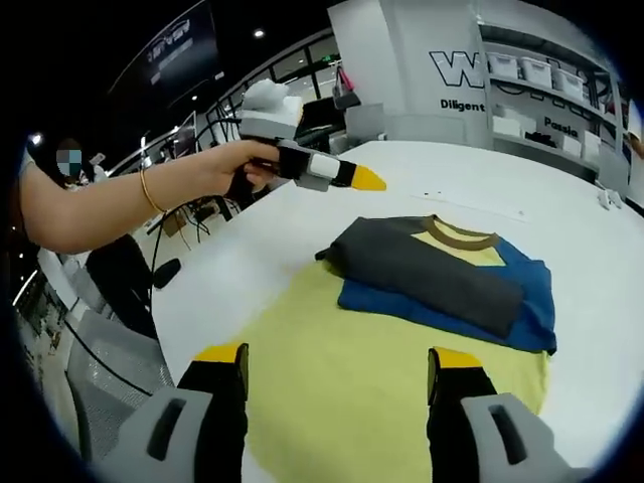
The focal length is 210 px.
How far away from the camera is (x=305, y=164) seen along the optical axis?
8.78 inches

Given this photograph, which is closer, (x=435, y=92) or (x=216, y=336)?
(x=216, y=336)

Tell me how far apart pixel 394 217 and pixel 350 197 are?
0.15 meters

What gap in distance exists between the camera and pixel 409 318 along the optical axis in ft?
0.73

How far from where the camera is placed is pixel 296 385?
0.19 metres

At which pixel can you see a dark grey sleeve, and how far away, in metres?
(423, 267), 0.267 metres

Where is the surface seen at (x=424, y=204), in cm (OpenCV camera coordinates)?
(19.2, -10.0, 41.0)

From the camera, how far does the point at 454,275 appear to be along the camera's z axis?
0.789ft

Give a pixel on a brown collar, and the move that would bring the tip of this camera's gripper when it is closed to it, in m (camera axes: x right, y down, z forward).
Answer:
[459, 234], offset (0.198, -0.084, 0.179)

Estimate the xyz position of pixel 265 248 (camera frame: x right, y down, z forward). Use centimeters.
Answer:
(-13.7, -0.8, 41.2)

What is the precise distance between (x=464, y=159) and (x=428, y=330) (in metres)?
0.68

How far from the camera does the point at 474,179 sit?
463 millimetres

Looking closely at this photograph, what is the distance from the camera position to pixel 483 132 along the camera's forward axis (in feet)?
5.41

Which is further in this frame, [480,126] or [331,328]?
[480,126]

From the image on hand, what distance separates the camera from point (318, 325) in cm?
24.5

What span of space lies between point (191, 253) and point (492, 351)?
0.65m

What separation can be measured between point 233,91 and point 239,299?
569.0 cm

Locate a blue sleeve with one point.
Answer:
[528,302]

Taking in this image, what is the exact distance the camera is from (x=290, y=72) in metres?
2.84

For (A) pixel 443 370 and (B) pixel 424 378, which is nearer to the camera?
(A) pixel 443 370
